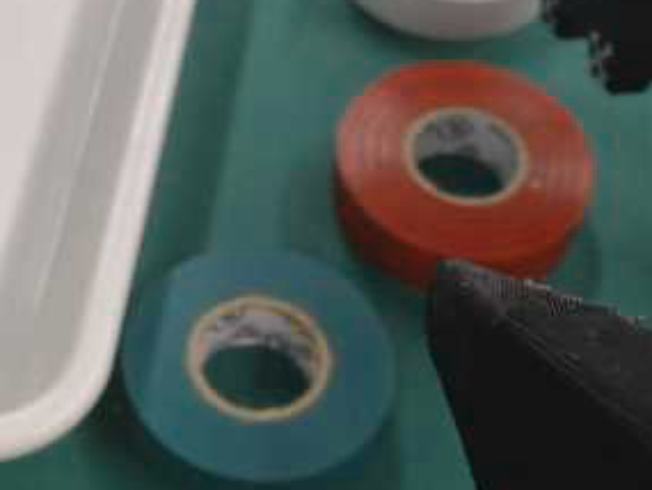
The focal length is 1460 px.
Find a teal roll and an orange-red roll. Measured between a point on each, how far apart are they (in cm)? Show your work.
Teal roll: pixel (280, 301), depth ≈ 38.0 cm
Orange-red roll: pixel (467, 111), depth ≈ 42.5 cm
Offset across the image ≈ 7.9 cm
Depth offset = 42.5 − 38.0 = 4.5 cm
Distance = √(offset across the image² + depth offset²) = √(7.9² + 4.5²) = 9.1 cm
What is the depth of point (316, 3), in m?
0.47
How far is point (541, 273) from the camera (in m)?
0.41
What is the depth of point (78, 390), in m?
0.34
